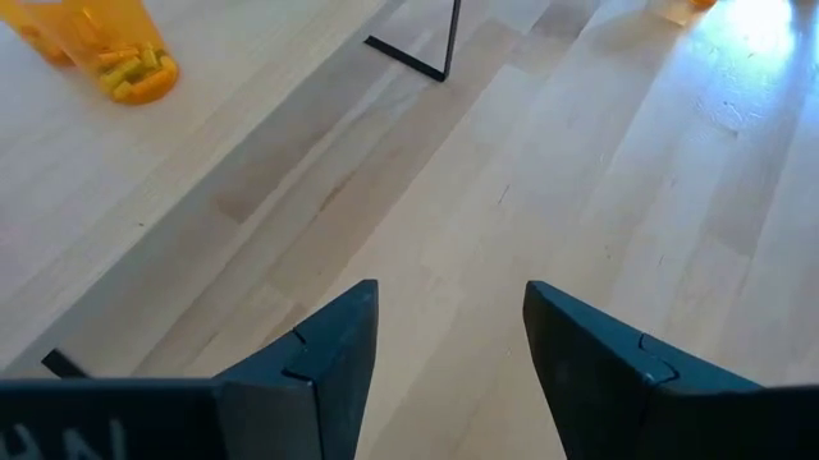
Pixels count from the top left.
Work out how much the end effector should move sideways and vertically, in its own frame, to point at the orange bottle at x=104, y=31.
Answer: left 6.2 inches, then up 3.1 inches
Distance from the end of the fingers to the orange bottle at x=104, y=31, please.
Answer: 8.4 inches
